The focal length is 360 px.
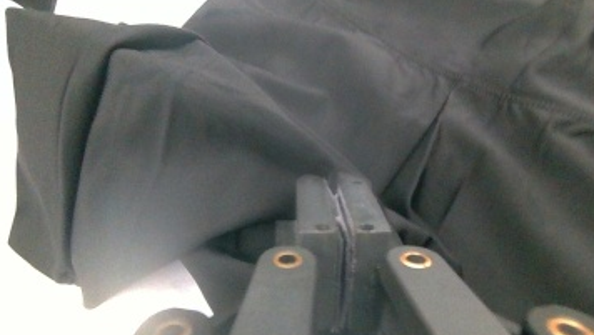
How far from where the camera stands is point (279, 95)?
0.580 feet

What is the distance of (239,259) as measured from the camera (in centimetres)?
12.5

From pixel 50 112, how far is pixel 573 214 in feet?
0.65

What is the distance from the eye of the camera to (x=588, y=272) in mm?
127

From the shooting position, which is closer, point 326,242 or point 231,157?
point 326,242

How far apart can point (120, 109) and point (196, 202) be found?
41 millimetres

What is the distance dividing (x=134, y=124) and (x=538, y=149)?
0.16 meters

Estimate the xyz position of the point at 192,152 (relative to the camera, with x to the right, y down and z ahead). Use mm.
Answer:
(-36, -5, 126)

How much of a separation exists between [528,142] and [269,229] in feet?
0.39

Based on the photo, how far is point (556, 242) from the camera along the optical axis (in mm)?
134

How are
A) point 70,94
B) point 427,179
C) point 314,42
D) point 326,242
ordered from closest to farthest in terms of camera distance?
1. point 326,242
2. point 70,94
3. point 427,179
4. point 314,42

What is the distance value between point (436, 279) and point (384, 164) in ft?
0.31

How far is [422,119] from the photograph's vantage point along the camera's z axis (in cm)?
16.5

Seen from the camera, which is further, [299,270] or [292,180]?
[292,180]

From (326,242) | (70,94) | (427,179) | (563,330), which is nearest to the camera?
(563,330)

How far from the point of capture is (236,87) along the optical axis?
0.441ft

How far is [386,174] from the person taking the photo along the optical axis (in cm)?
15.2

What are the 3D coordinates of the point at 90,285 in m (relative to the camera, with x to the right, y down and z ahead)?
(-0.071, 0.041, 0.123)

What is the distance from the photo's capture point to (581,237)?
13.5 cm

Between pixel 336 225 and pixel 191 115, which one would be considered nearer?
pixel 336 225

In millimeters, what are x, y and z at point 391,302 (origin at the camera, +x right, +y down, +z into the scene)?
(18, 27, 70)

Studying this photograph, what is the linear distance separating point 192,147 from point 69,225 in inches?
2.11

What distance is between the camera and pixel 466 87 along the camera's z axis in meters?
0.18
